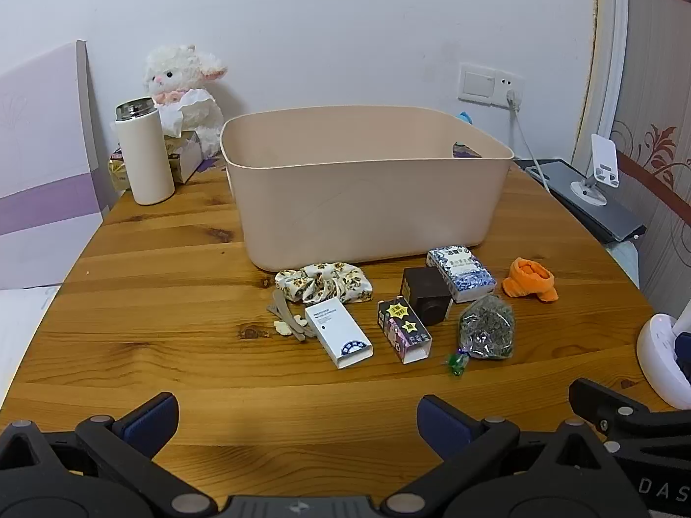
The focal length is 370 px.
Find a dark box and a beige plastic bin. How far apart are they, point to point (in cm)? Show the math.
Dark box: at (425, 288), depth ≈ 29.5 cm
Beige plastic bin: at (351, 184), depth ≈ 28.9 cm
Gap in the image plane ≈ 10.6 cm
Depth gap = 29.5 - 28.9 = 0.6 cm
Straight-line distance = √(gap in the image plane² + depth gap²) = √(10.6² + 0.6²) = 10.6 cm
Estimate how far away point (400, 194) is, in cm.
30.4
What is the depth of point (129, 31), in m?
0.516
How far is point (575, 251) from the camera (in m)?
0.388
